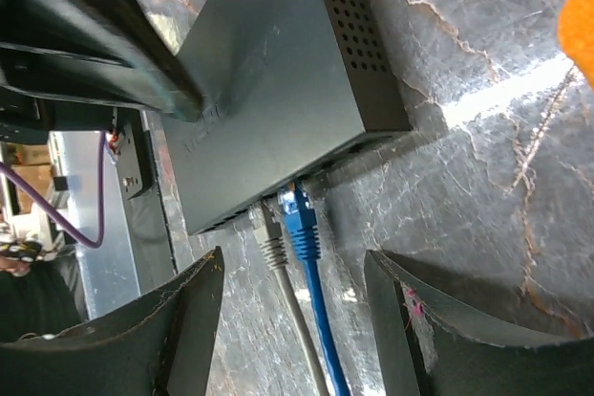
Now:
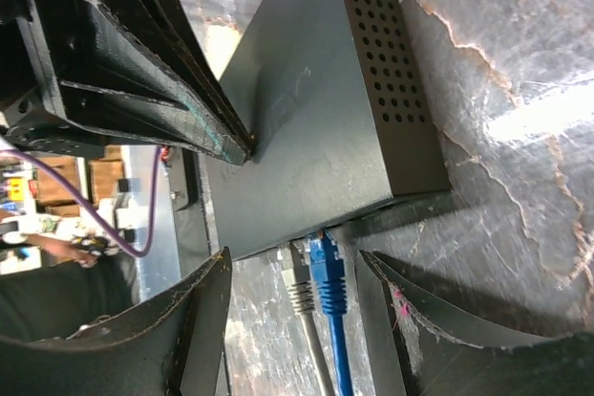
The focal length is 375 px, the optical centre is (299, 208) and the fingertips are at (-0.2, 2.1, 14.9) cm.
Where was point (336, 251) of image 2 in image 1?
[308, 202]
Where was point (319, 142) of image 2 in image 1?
[291, 96]
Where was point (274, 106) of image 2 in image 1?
[241, 68]
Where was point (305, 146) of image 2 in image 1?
[276, 103]
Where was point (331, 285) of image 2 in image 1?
[305, 232]
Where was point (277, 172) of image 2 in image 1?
[248, 133]
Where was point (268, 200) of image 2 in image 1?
[239, 160]
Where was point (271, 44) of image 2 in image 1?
[235, 10]
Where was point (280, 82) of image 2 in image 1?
[246, 45]
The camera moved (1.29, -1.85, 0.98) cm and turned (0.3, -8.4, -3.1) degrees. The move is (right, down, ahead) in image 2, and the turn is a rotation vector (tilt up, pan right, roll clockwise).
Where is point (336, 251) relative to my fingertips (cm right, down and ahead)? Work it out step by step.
Match in image 1: (308, 202)
Lens distortion: small
With the camera's turn undone = (308, 202) rotated by (-0.3, 8.4, 3.1) degrees = (364, 206)
Shift in y = 206 - 251 = -45 px
Pixels from centre = 206 - 208 = -2 px
Depth = (focal length · move down - pixels from centre · move ahead) / shift = (375 · (-1.85) - (-2) · 0.98) / (-45) = (-693.75 - (-1.96)) / (-45) = -691.79 / (-45) = 15.4 cm
Right of the camera = (x - centre x) · depth / focal length = (336 - 299) · 15.4 / 375 = 1.5 cm
Down from the camera = (y - centre y) · depth / focal length = (251 - 208) · 15.4 / 375 = 1.8 cm
From the fingertips = (right, down, depth) - fingertips = (1.5, 1.8, 15.4) - (-0.2, 2.1, 14.9) = (1.7, -0.3, 0.5) cm
Would closing now pinch that exact spot? maybe
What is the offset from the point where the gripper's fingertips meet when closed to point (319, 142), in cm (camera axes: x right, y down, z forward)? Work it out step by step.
Match in image 1: (291, 96)
Lens distortion: small
With the camera's turn undone = (291, 96) rotated by (-0.3, 8.4, 3.1) degrees = (352, 98)
Shift in y = 98 - 142 = -44 px
Pixels from centre = 98 - 208 = -110 px
Depth = (focal length · move down - pixels from centre · move ahead) / shift = (375 · (-1.85) - (-110) · 0.98) / (-44) = (-693.75 - (-107.8)) / (-44) = -585.95 / (-44) = 13.3 cm
Right of the camera = (x - centre x) · depth / focal length = (319 - 299) · 13.3 / 375 = 0.7 cm
Down from the camera = (y - centre y) · depth / focal length = (142 - 208) · 13.3 / 375 = -2.3 cm
From the fingertips = (right, down, depth) - fingertips = (0.7, -2.3, 13.3) - (-0.2, 2.1, 14.9) = (0.9, -4.4, -1.6) cm
Would closing now pinch that exact spot? no
